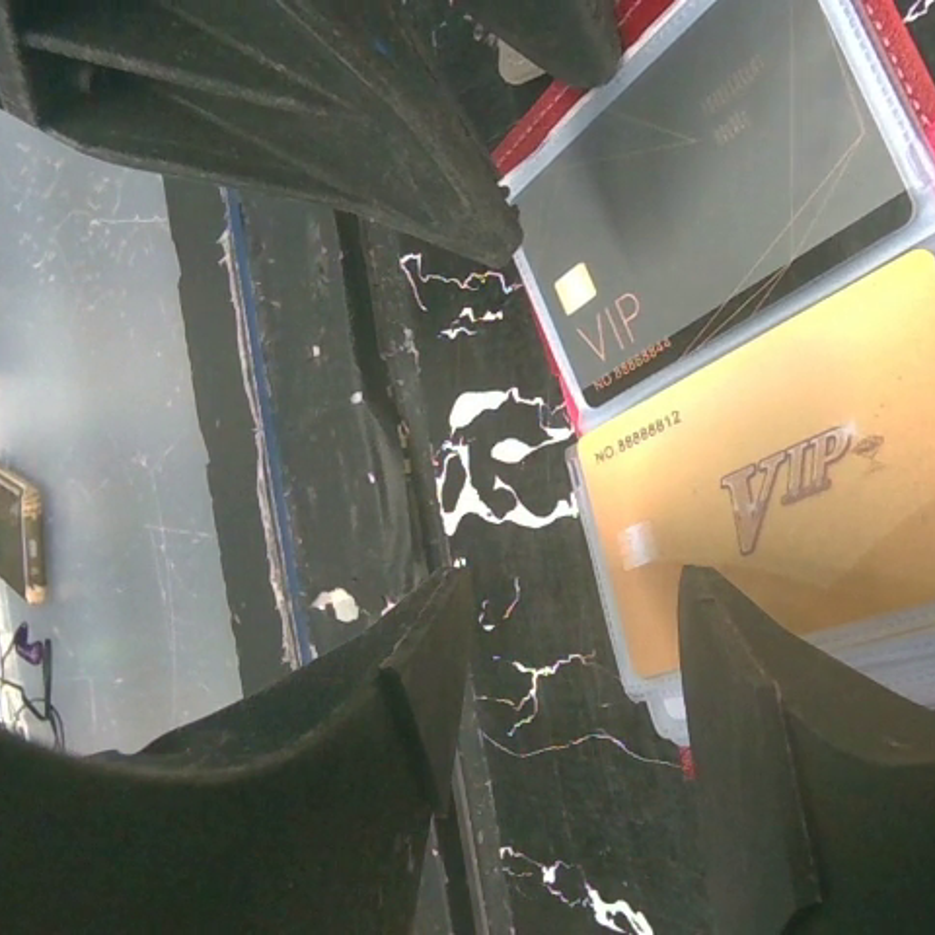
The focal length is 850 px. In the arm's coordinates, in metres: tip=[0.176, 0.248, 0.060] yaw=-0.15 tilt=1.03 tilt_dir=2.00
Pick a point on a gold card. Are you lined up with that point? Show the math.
Gold card: at (809, 472)
Spot straight below the gripper: (668, 562)
Gap right in the picture ≈ 0.030 m
Gap up in the picture ≈ 0.020 m
Picture right, in the arm's axes = (cos(yaw), sin(yaw)) = (cos(-0.15), sin(-0.15)) = (0.989, -0.149)
Picture up, in the arm's axes = (-sin(yaw), cos(yaw)) = (0.149, 0.989)
Move = gap right * picture right + gap up * picture up = 0.030 * (0.989, -0.149) + 0.020 * (0.149, 0.989) = (0.033, 0.015) m
Goal = tip + move = (0.176, 0.248) + (0.033, 0.015) = (0.209, 0.263) m
Distance to move = sqrt(0.033^2 + 0.015^2) = 0.036 m
Lined up (within 0.02 m)? 0.036 >= 0.02, so no
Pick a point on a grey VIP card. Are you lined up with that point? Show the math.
Grey VIP card: at (723, 186)
Spot straight below the gripper: (668, 562)
Gap right in the picture ≈ 0.010 m
Gap up in the picture ≈ 0.073 m
Picture right, in the arm's axes = (cos(yaw), sin(yaw)) = (cos(-0.15), sin(-0.15)) = (0.989, -0.149)
Picture up, in the arm's axes = (-sin(yaw), cos(yaw)) = (0.149, 0.989)
Move = gap right * picture right + gap up * picture up = 0.010 * (0.989, -0.149) + 0.073 * (0.149, 0.989) = (0.021, 0.071) m
Goal = tip + move = (0.176, 0.248) + (0.021, 0.071) = (0.197, 0.319) m
Distance to move = sqrt(0.021^2 + 0.071^2) = 0.074 m
Lined up (within 0.02 m)? 0.074 >= 0.02, so no
